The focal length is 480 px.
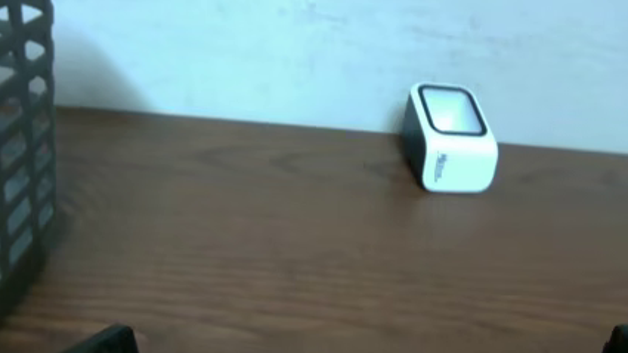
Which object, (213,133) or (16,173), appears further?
(213,133)

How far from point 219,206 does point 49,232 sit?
13.5cm

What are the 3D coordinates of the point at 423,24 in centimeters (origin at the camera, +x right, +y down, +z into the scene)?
(13.0, -18.0, 56.1)

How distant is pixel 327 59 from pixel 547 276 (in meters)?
0.342

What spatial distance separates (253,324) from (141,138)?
289mm

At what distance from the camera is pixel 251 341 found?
1.085 feet

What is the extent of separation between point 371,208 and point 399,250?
6.6cm

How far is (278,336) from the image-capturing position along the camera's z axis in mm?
338

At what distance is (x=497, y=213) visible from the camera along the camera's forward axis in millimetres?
512

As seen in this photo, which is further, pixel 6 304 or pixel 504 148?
pixel 504 148

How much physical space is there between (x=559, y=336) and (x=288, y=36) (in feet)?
1.361

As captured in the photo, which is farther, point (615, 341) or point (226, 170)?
point (226, 170)

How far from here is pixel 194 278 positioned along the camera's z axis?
375 millimetres

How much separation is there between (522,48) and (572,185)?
0.626ft

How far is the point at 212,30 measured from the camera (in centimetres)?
54.9

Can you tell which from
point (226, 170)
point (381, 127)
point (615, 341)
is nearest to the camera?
point (615, 341)

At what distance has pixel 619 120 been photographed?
64.5 cm

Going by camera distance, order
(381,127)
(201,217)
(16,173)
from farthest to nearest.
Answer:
(381,127) > (201,217) > (16,173)

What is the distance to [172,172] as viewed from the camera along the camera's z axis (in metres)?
0.499

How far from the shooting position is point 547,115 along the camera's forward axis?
0.636 meters

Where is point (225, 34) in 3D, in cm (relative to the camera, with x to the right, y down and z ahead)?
(-9.7, -15.9, 55.3)

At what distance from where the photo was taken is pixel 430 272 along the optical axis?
0.415m

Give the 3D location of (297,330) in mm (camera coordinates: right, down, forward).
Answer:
(-11, 110, 344)
